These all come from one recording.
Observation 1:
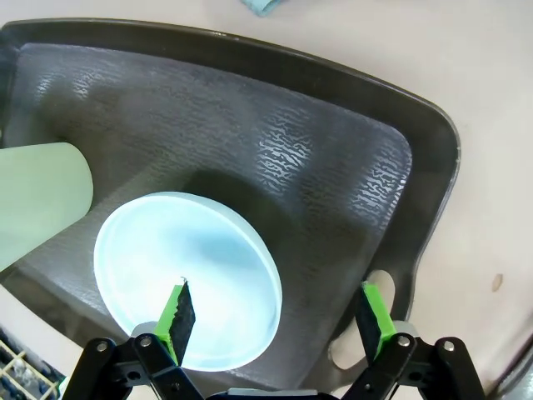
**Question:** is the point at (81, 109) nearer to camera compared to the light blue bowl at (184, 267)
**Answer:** no

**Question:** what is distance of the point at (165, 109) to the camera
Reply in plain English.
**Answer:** The point at (165, 109) lies at roughly 18.1 cm from the camera.

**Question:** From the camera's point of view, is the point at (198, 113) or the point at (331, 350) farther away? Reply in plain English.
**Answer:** Checking the point at (331, 350) against the point at (198, 113), the farther from the camera turns out to be the point at (331, 350).

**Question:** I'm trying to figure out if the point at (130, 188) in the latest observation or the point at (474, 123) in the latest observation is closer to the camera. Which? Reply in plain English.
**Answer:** In the depth comparison of the point at (130, 188) in the latest observation and the point at (474, 123) in the latest observation, the closer one is the point at (474, 123) in the latest observation.

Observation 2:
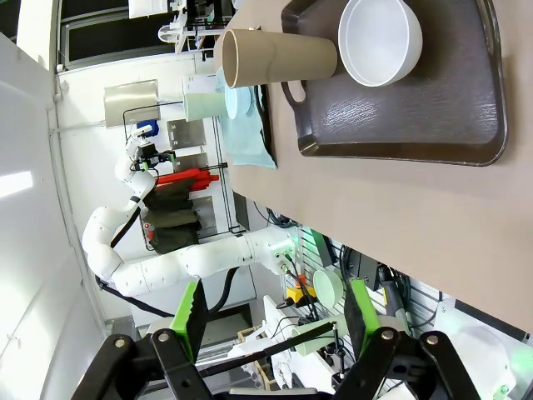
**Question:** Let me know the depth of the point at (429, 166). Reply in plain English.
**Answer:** Seen from the camera, the point at (429, 166) lies at a depth of 34.5 cm.

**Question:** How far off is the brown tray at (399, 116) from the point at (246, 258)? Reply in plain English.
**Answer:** The estimated distance from the brown tray at (399, 116) to the point at (246, 258) is 79.3 cm.

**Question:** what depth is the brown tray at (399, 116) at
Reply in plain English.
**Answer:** The brown tray at (399, 116) sits 37.1 cm from the camera.

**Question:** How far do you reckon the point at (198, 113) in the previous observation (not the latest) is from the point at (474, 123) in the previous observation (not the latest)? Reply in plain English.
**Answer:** The direct distance between the point at (198, 113) in the previous observation (not the latest) and the point at (474, 123) in the previous observation (not the latest) works out to 16.2 cm.

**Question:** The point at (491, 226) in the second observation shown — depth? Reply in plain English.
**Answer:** In camera coordinates, the point at (491, 226) in the second observation shown has a depth of 26.5 cm.

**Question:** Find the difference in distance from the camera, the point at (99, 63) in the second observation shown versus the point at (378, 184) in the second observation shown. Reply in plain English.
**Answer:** The point at (99, 63) in the second observation shown is more remote from the camera than the point at (378, 184) in the second observation shown by 318.3 cm.

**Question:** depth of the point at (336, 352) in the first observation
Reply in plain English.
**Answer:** From the lens, the point at (336, 352) in the first observation is about 20.3 cm away.

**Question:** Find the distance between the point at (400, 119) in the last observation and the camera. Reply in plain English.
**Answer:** The distance between the lens and the point at (400, 119) in the last observation is 37.0 cm.

